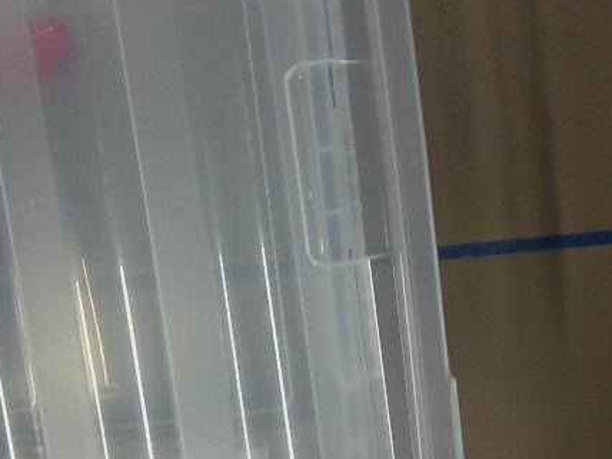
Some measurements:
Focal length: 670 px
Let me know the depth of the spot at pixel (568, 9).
46.4 centimetres or so.
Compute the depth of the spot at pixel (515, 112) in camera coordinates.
Close to 46.8 centimetres.
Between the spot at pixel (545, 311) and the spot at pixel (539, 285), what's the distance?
I get 1.9 centimetres.
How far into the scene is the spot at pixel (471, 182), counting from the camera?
About 47.1 centimetres.
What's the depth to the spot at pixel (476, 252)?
Around 47.4 centimetres.
